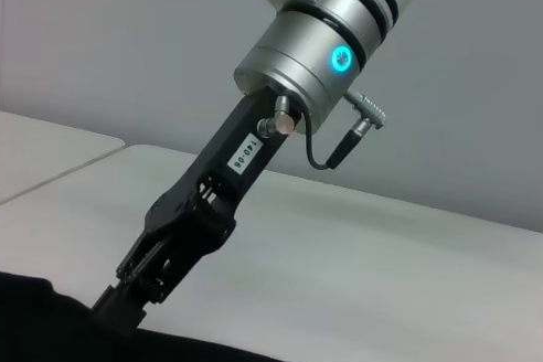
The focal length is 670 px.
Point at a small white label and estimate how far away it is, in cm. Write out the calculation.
Location: (242, 159)
Endpoints: (234, 169), (257, 138)
Span in pixels = sqrt((257 - 234)^2 + (169 - 138)^2) = 39 px
True span ≈ 2.2 cm
Distance = focal length * true span / span in pixels = 670 * 2.2 / 39 = 37.8 cm
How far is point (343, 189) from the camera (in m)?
0.818
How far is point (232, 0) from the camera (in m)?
0.824
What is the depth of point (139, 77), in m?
0.877
